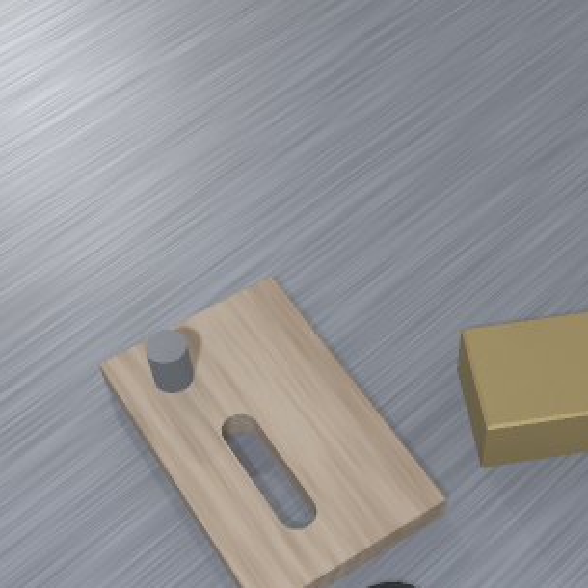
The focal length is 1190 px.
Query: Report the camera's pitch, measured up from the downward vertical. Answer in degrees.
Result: 37
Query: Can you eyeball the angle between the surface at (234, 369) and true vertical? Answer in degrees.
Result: 90
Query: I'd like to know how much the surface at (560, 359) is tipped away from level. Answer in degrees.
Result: 0
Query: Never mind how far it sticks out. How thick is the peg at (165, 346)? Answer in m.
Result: 0.011
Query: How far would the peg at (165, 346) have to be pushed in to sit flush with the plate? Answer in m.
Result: 0.014
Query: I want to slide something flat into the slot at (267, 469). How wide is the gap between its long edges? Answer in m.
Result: 0.010
